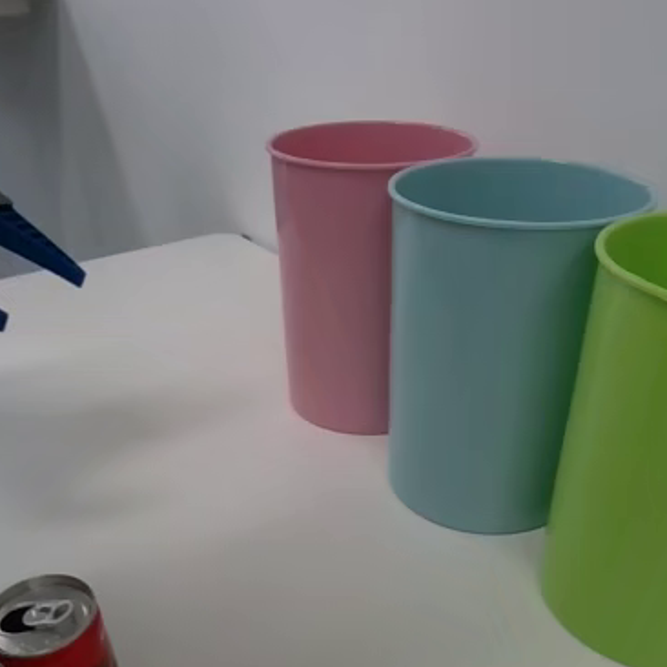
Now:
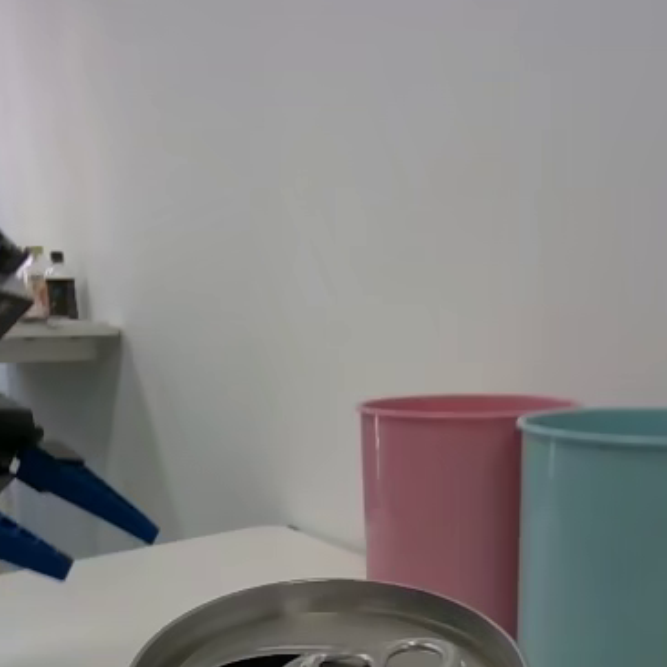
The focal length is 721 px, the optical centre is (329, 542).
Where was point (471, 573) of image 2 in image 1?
[361, 311]
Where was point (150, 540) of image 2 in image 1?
[78, 283]
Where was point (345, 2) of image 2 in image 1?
out of view
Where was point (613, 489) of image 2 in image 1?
[445, 259]
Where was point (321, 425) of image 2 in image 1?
[268, 127]
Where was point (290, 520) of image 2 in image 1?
[243, 228]
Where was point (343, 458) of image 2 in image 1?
hidden
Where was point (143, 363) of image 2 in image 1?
[83, 27]
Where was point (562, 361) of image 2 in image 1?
[488, 83]
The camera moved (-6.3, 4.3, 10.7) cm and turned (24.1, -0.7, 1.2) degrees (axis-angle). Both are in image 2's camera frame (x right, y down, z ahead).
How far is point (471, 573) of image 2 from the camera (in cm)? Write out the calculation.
Same point in image 1: (361, 311)
Lens distortion: small
Corrected for the turn = (361, 311) rotated by (-24.1, 0.7, -1.2) degrees = (367, 621)
Parallax in x = 367 - 471 = -104 px
Pixels from centre = 367 - 329 = 38 px
Depth = (focal length * move right - pixels from centre * move ahead) / parallax = (721 * (-6.3) - 38 * 10.7) / (-104) = (-4542.3 - 406.6) / (-104) = -4948.9 / (-104) = 47.6 cm
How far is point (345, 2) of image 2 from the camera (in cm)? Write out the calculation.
Same point in image 1: out of view, so can't triangulate
Depth by eye: about 78.3 cm
